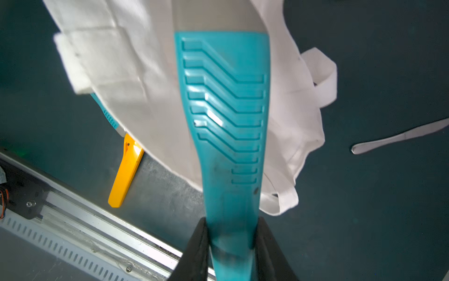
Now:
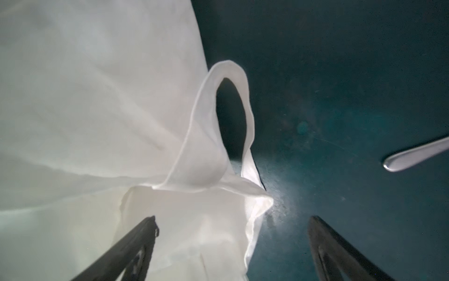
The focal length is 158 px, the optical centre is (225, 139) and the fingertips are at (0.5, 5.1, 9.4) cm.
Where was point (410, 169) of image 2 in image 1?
[364, 154]
